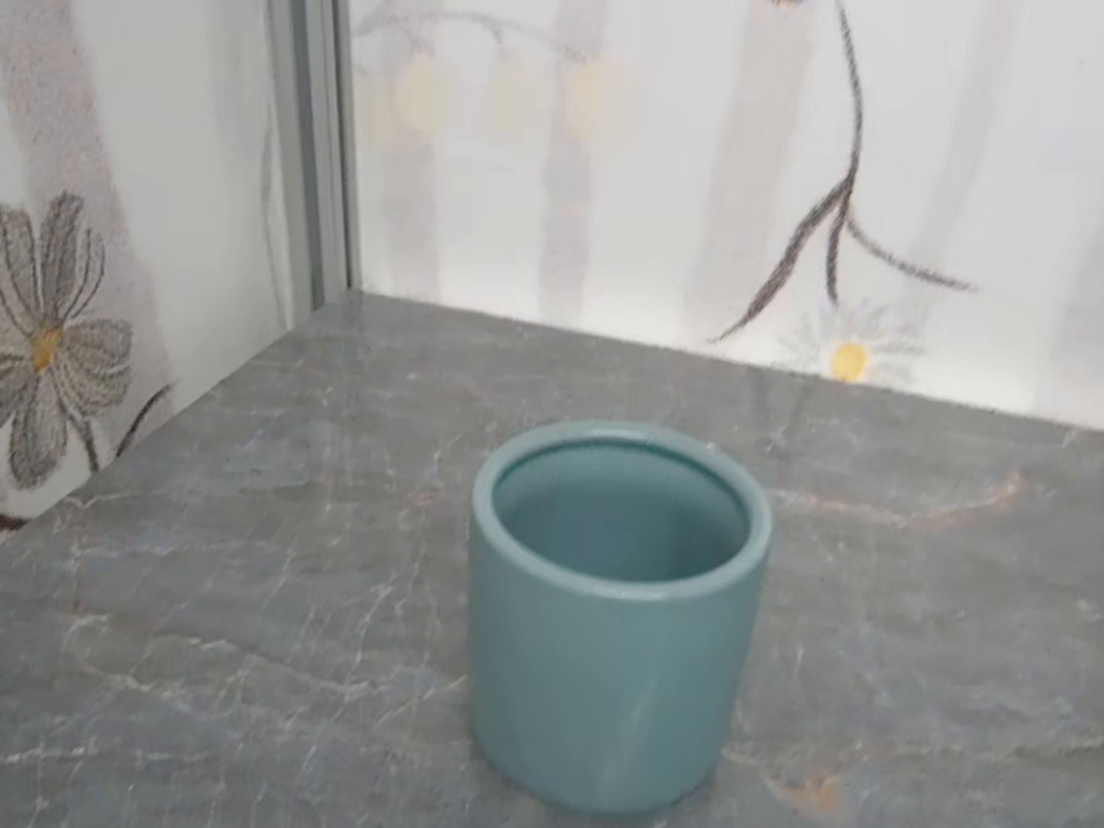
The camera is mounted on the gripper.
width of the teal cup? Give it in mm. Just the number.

68

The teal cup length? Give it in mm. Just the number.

99

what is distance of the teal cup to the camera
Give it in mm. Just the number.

198

